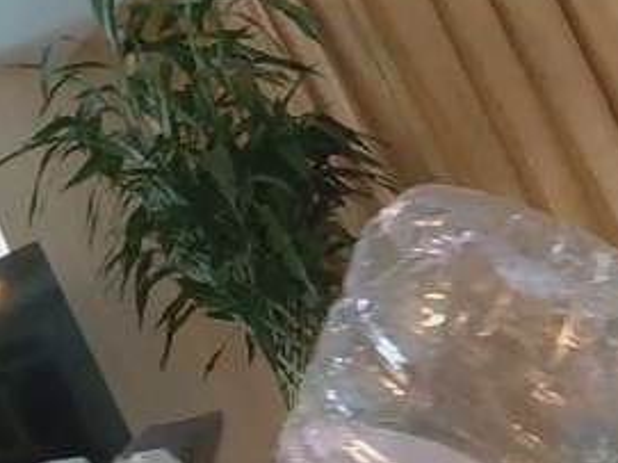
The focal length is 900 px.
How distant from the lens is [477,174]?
2467mm

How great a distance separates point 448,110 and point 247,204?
0.741 m

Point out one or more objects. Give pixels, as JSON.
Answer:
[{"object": "bottle", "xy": [475, 350]}]

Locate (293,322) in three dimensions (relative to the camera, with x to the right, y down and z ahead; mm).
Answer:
(-36, 220, 2167)

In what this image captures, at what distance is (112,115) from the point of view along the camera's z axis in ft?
7.665

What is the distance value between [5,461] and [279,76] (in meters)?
1.209

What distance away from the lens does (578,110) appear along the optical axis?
7.496 feet

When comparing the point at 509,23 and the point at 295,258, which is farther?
the point at 509,23

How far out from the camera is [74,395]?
233.1cm

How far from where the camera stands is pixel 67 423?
2309mm

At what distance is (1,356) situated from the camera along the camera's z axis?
2.314m

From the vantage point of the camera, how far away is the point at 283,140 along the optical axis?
2.101 m

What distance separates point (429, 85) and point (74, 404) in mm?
1300

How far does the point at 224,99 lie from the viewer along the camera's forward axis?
2308mm

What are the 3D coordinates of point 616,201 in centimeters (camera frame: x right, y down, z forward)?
(80.0, -7.8, 228.3)

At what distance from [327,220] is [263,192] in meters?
0.220

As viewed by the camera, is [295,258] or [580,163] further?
[580,163]
